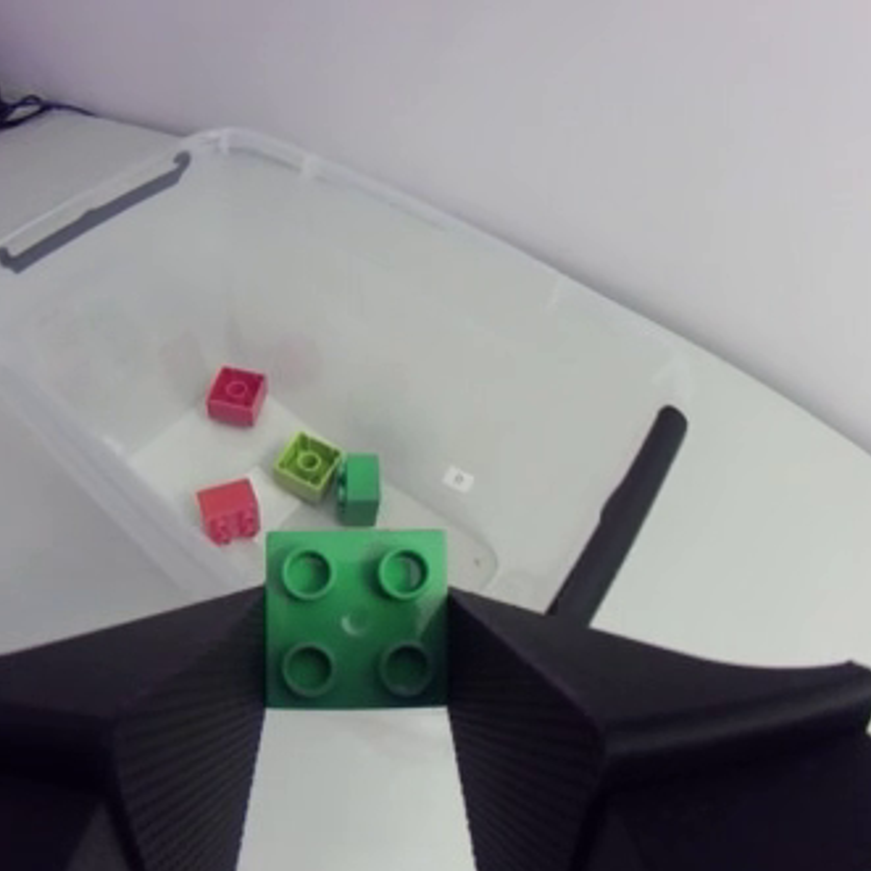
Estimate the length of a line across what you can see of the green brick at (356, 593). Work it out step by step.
Real size ≈ 3.0 cm
Edge pixels: (356, 527), (356, 709)
Size in pixels = 709 − 527 = 182 px
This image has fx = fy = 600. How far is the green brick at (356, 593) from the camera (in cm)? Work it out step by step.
Depth = focal length × real size / size in pixels = 600 × 3.0 / 182 = 9.9 cm
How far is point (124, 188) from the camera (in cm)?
27.6
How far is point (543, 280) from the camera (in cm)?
24.0
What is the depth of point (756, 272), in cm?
43.0
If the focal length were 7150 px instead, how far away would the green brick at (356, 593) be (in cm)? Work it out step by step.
Depth = focal length × real size / size in pixels = 7150 × 3.0 / 182 = 117.9 cm
